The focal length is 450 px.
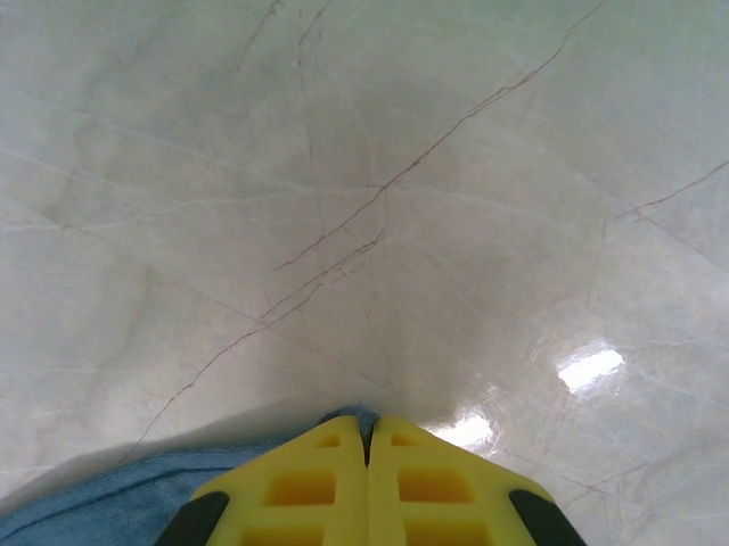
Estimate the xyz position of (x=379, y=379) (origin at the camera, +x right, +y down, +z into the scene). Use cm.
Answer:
(0.4, 2.2, 9.6)

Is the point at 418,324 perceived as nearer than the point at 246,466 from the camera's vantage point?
No

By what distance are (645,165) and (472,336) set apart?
45mm

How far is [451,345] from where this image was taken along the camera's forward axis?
0.305ft

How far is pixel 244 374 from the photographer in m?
0.096

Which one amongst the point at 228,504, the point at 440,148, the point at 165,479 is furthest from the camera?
the point at 165,479

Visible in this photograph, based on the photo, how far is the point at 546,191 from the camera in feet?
0.274

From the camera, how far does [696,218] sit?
0.084 meters

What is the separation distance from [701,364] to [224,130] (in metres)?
0.107

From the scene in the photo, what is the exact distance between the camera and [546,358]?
0.305 feet

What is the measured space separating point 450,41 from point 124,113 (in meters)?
0.060

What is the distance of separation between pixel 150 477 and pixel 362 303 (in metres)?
0.065

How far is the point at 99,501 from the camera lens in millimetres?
105

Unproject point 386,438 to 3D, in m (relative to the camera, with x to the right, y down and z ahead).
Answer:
(0.005, 0.029, 0.080)

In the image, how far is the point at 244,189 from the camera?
8.5 cm

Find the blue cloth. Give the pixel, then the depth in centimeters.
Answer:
(114, 495), 10.5 centimeters

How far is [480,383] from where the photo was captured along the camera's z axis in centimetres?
9.5

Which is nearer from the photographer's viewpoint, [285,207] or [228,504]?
[228,504]
